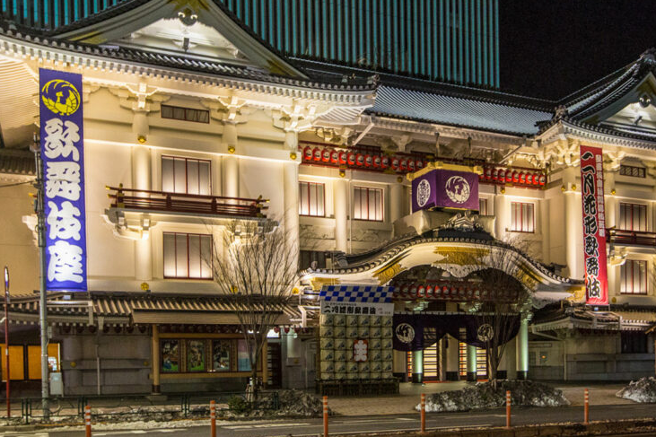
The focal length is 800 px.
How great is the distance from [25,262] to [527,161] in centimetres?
2314

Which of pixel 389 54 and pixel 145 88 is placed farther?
pixel 389 54

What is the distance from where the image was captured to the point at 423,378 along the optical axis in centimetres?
3709

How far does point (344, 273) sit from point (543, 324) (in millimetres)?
11345

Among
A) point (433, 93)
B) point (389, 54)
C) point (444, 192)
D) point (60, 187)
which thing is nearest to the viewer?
point (60, 187)

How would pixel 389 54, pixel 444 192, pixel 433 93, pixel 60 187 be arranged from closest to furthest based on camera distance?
pixel 60 187 < pixel 444 192 < pixel 433 93 < pixel 389 54

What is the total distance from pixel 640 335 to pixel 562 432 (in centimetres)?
2264

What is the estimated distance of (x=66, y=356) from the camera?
92.6ft

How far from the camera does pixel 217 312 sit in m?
28.8

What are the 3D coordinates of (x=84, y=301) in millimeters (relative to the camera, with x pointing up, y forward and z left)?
(-2769, 27297, 8081)

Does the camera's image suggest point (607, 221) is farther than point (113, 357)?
Yes

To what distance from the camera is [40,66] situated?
27.7 metres

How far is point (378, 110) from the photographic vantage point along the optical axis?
3511cm

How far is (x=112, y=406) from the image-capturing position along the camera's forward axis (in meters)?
25.6

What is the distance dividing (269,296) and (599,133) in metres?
18.3

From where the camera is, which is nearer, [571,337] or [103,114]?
[103,114]

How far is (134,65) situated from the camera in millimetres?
28132

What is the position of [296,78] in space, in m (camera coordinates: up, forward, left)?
(5.33, 30.48, 1.19)

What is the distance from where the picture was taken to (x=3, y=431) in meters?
21.0

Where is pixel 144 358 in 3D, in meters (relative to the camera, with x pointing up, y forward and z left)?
(-5.01, 29.33, 6.55)

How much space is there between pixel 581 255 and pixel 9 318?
24.7 m

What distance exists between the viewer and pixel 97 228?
2884cm

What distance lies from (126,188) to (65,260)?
3176 mm
